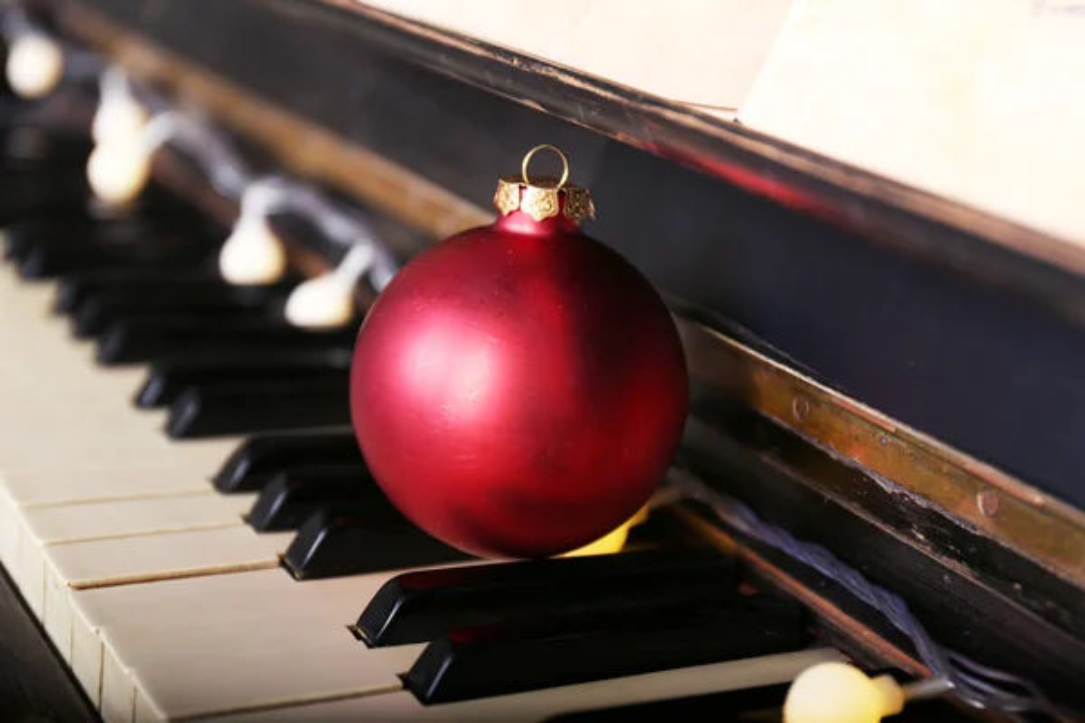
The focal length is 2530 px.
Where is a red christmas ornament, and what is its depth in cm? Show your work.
Pixel: (521, 382)
Edge pixels: (496, 555), (550, 147)
Size in pixels = sqrt((550 - 496)^2 + (555 - 147)^2) = 412 px
True size: about 7.1 cm
Distance = focal length * true size / size in pixels = 2530 * 7.1 / 412 = 43.6 cm
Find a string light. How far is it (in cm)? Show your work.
Pixel: (255, 237)
Edge pixels: (245, 284), (266, 179)
Size in pixels = sqrt((266 - 245)^2 + (284 - 179)^2) = 107 px
True size: about 2.7 cm
Distance = focal length * true size / size in pixels = 2530 * 2.7 / 107 = 63.8 cm
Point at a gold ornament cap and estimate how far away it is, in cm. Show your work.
Pixel: (543, 192)
Edge pixels: (498, 185), (594, 205)
Size in pixels = sqrt((594 - 498)^2 + (205 - 185)^2) = 98 px
True size: about 1.7 cm
Distance = focal length * true size / size in pixels = 2530 * 1.7 / 98 = 43.9 cm
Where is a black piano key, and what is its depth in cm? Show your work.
Pixel: (599, 647)
Edge pixels: (404, 676), (801, 619)
Size in pixels = sqrt((801 - 404)^2 + (676 - 619)^2) = 401 px
True size: about 7.0 cm
Distance = focal length * true size / size in pixels = 2530 * 7.0 / 401 = 44.2 cm
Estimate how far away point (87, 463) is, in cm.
52.1
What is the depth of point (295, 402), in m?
0.56
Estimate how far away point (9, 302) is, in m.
0.64
